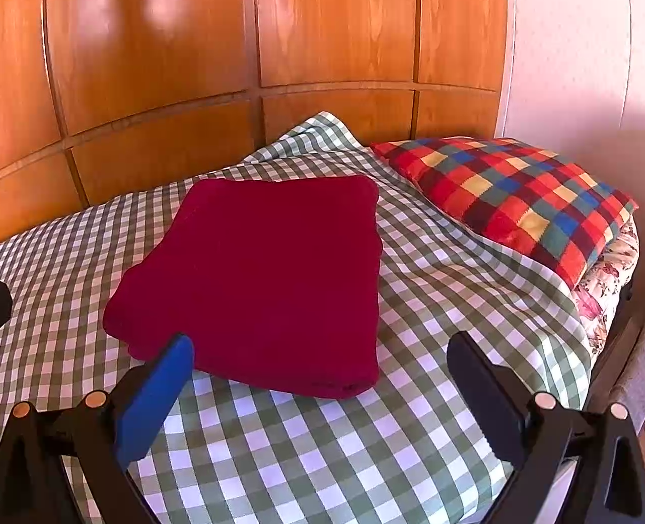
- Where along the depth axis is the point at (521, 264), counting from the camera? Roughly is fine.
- 307 millimeters.
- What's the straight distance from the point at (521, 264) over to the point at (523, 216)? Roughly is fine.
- 65 millimeters.
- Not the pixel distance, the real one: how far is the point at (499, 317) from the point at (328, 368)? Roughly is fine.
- 194 millimeters.
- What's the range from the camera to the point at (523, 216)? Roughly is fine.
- 323 millimeters.
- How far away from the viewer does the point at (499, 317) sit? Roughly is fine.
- 267 millimeters.
